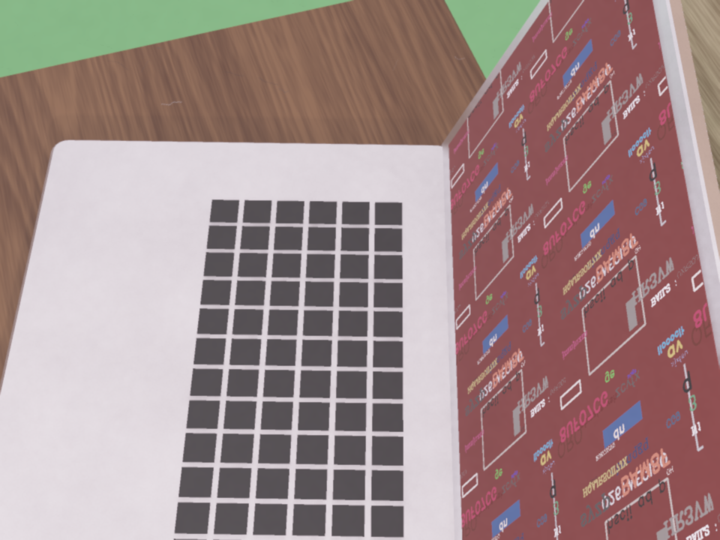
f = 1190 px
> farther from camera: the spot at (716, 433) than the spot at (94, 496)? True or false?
False
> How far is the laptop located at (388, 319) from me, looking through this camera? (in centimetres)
64.8 cm
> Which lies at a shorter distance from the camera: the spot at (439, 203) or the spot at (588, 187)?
The spot at (588, 187)
